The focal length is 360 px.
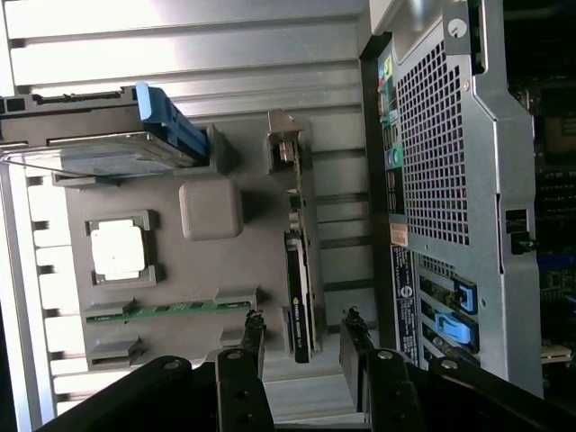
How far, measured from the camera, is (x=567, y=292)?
0.312 m

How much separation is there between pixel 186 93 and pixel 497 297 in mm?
282

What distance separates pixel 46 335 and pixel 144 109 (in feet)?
0.911

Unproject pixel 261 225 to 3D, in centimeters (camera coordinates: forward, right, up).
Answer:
(31.6, -2.3, -0.5)

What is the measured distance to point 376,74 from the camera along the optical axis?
0.977 ft

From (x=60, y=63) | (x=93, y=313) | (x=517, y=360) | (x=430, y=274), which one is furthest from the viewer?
(x=60, y=63)

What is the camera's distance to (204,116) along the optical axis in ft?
1.032

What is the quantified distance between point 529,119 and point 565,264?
0.226 meters

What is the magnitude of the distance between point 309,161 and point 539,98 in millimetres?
204

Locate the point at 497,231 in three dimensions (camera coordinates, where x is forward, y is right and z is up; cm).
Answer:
(15.6, 9.3, -0.5)

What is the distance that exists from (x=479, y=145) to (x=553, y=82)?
0.212m

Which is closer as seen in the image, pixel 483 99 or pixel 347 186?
pixel 483 99

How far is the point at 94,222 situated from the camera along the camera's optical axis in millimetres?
297

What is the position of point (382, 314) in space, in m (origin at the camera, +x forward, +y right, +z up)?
(0.314, 0.084, -0.084)

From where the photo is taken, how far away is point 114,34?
0.309 meters

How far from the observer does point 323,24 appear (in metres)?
0.313

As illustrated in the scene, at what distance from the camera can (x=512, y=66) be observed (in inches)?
11.78

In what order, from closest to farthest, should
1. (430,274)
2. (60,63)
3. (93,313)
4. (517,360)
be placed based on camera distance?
(517,360), (430,274), (93,313), (60,63)

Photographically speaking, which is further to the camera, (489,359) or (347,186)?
(347,186)

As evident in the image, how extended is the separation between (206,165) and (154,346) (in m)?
0.171

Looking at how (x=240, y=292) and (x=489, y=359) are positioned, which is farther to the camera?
(x=240, y=292)

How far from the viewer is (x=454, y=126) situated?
0.617ft

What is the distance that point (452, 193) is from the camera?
19.6cm
